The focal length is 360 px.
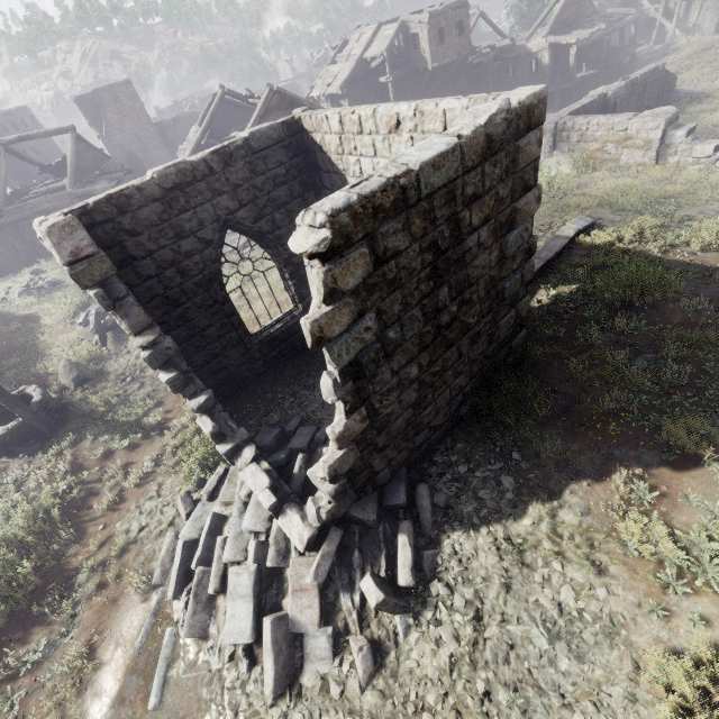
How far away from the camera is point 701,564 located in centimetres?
425

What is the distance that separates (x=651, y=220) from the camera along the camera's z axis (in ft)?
34.8

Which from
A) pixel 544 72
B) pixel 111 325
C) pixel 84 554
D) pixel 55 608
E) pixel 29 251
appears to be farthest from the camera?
pixel 544 72

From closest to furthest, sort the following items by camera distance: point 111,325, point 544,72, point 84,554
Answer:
point 84,554 → point 111,325 → point 544,72

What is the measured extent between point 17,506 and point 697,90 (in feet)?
130

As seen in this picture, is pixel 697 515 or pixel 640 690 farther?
pixel 697 515

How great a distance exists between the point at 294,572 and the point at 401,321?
152 inches

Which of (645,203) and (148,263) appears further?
(645,203)

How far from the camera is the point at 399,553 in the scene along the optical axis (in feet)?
17.5

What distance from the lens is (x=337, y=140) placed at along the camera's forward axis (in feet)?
25.3

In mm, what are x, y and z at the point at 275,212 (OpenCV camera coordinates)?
(-2048, -3587, 8797)

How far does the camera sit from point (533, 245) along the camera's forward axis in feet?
20.4

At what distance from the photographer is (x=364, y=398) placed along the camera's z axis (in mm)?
4797

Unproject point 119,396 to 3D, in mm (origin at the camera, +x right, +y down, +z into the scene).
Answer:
(-7266, 1106, 10891)

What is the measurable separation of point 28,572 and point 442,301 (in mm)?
8732

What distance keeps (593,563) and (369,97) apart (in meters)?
35.5

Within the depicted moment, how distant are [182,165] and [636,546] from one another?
971 cm

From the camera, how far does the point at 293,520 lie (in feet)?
17.6

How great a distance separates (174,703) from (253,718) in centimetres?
118

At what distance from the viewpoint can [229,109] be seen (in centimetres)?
2909

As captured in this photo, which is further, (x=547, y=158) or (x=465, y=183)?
(x=547, y=158)

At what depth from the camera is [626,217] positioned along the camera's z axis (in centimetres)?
1170

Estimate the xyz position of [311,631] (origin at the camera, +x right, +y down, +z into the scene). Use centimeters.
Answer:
(-65, 369, 487)
